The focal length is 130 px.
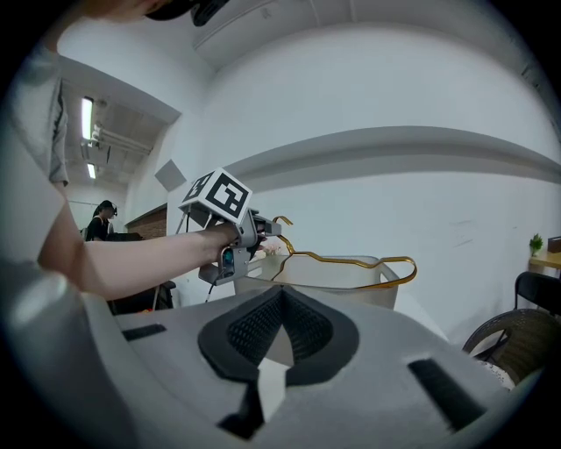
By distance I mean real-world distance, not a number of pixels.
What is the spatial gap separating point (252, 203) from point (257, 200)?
0.044 m

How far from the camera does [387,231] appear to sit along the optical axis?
51.4cm

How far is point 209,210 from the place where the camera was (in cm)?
15.9

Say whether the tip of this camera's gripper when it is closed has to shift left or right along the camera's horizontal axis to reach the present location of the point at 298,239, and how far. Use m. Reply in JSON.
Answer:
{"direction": "right", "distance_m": 0.095}

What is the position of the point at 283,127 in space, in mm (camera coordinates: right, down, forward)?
(10, -473, 586)

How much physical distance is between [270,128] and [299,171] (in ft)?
0.927

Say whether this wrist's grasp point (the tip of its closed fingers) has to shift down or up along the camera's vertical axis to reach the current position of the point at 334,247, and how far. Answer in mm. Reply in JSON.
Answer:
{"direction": "down", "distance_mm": 75}

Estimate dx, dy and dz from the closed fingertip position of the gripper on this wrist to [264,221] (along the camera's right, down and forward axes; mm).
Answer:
(-25, -53, 136)

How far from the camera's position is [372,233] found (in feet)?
1.774

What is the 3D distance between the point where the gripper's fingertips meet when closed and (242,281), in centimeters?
20.4

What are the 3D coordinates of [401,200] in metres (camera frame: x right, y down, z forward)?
(0.564, -0.098, 0.491)

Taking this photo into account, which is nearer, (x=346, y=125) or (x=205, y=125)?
(x=346, y=125)

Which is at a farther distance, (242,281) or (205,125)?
(205,125)

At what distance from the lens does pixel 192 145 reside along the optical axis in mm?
879

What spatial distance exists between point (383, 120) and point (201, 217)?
0.735m

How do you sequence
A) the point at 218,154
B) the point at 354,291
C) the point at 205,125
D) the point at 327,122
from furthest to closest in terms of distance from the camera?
1. the point at 205,125
2. the point at 218,154
3. the point at 327,122
4. the point at 354,291

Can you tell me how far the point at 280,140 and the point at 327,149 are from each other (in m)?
0.245

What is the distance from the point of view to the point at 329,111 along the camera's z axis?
496 mm

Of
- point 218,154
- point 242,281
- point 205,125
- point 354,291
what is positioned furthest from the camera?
point 205,125

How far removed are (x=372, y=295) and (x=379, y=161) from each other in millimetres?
660

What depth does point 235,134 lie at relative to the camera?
72.6 centimetres

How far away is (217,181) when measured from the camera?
16.6 centimetres

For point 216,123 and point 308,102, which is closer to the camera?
point 308,102

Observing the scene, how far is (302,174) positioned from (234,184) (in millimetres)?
586

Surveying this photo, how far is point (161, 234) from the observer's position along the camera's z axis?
1.454m

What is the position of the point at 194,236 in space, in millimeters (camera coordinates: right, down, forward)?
(-125, 21, 169)

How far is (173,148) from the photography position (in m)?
0.746
